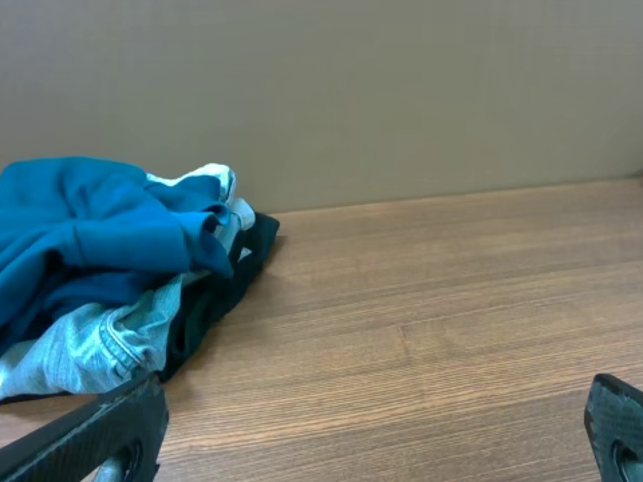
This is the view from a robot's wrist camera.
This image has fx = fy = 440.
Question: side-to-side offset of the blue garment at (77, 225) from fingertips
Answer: Left 0.211 m

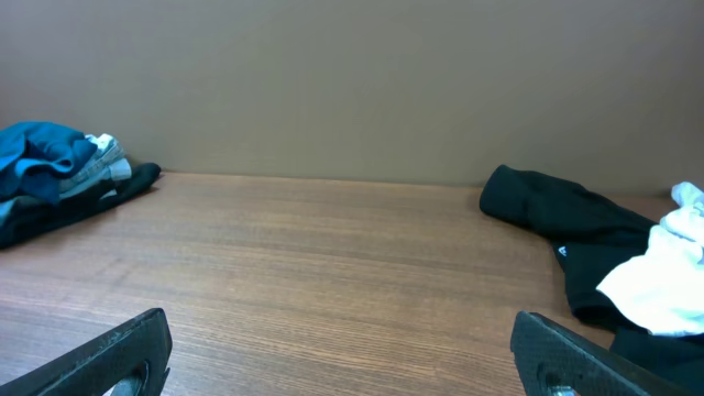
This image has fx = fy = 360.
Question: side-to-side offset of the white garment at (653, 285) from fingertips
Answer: Right 0.248 m

